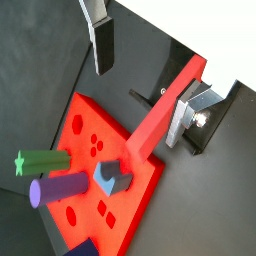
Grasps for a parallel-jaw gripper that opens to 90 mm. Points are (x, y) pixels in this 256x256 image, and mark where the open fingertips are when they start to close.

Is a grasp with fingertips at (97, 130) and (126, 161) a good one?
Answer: No

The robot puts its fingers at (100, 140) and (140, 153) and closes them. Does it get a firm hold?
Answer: No

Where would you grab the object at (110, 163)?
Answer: [[99, 158], [133, 198]]

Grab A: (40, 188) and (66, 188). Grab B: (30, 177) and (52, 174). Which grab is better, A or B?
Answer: A

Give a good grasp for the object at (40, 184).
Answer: [[51, 168], [53, 211]]

